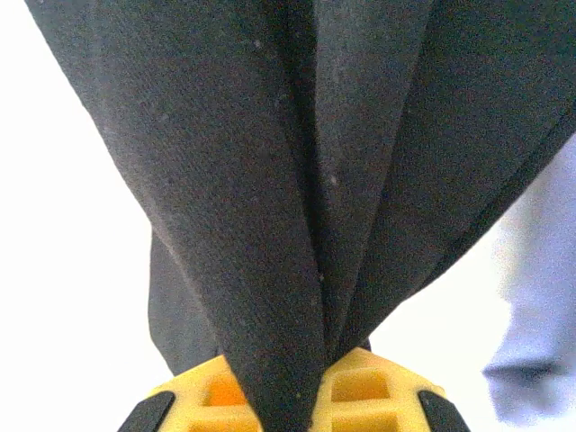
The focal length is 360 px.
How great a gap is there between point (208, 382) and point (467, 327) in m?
0.194

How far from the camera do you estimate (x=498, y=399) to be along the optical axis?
21.2 centimetres

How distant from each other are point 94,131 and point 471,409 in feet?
1.001

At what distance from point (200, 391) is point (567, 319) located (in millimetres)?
224

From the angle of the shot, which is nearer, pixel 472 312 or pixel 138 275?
pixel 472 312

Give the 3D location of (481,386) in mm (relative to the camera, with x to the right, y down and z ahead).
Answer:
(118, 102, 214)

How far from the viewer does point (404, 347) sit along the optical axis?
0.723 feet

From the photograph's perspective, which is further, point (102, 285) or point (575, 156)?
point (102, 285)

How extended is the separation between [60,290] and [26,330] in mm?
46

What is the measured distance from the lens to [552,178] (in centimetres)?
19.5

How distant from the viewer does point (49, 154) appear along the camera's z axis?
0.822ft

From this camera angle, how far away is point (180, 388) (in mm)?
65

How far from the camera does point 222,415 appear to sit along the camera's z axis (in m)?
0.058

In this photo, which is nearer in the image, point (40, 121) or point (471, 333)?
point (471, 333)

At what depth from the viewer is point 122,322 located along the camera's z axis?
25.2 cm

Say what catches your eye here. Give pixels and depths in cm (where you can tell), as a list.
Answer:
- black skirt (297, 180)
- lavender-grey skirt (540, 297): 20.3 cm

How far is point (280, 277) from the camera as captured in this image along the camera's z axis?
5.9cm

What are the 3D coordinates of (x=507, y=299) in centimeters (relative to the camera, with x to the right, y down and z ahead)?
(12.9, 4.7, 20.7)
